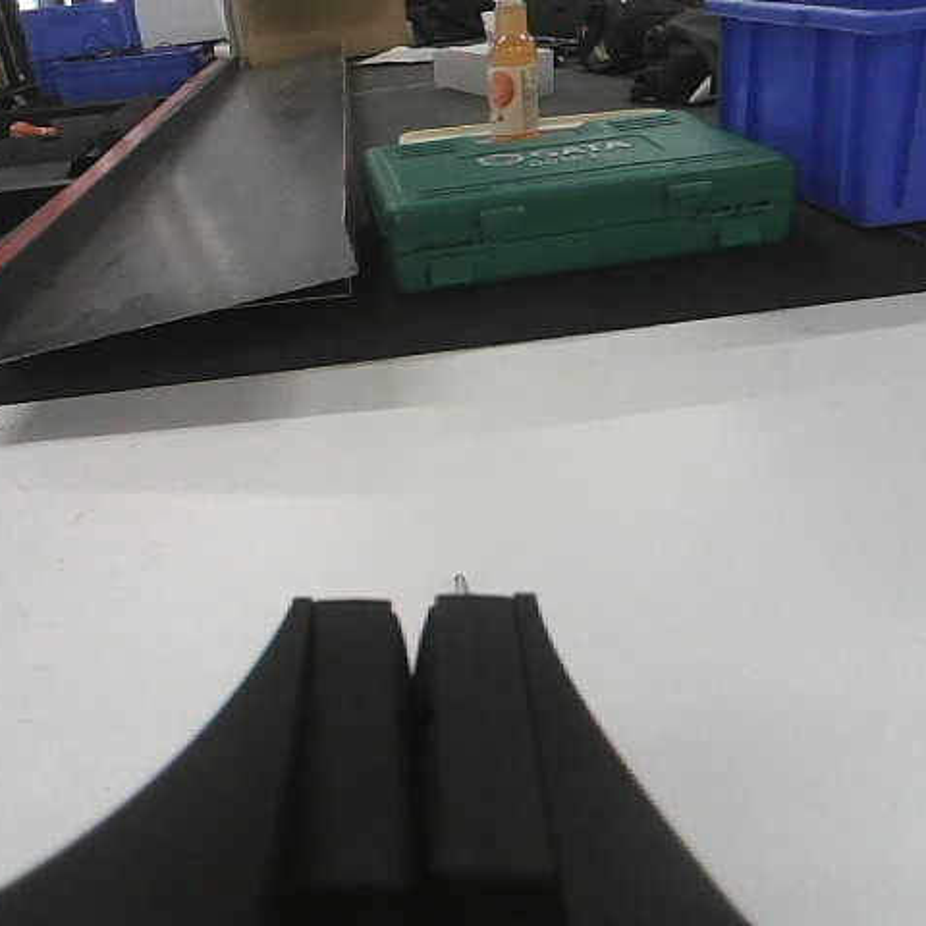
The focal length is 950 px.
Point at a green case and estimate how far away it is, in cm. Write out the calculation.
Location: (579, 193)
Opposite edges: (374, 217), (787, 163)
Size in pixels = √((787 - 374)² + (217 - 163)²) = 417 px
Physical size ≈ 34.1 cm
Distance = focal length × physical size / size in pixels = 950 × 34.1 / 417 = 77.7 cm
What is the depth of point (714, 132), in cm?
89.1
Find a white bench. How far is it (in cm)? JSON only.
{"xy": [782, 502], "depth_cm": 52.8}
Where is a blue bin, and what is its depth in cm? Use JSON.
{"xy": [888, 99], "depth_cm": 76.7}
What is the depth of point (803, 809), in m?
0.34
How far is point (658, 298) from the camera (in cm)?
79.1
